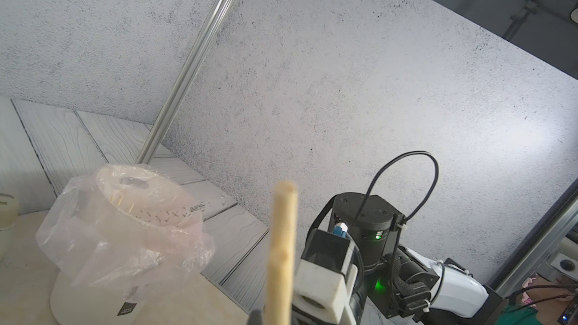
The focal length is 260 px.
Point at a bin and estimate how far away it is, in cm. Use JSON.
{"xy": [82, 305], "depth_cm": 42.8}
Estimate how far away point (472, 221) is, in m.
0.668
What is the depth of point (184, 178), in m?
0.832
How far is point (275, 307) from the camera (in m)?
0.071
